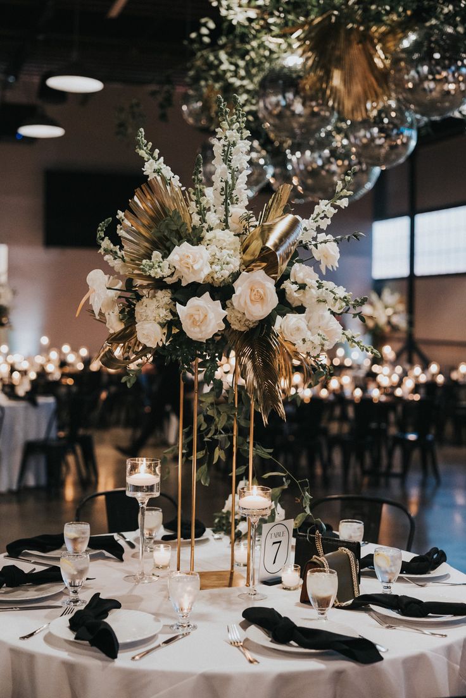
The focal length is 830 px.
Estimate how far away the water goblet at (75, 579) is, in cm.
207.6
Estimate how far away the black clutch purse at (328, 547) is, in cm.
237.3
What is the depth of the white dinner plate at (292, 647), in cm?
193.5
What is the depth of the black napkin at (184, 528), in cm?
290.8
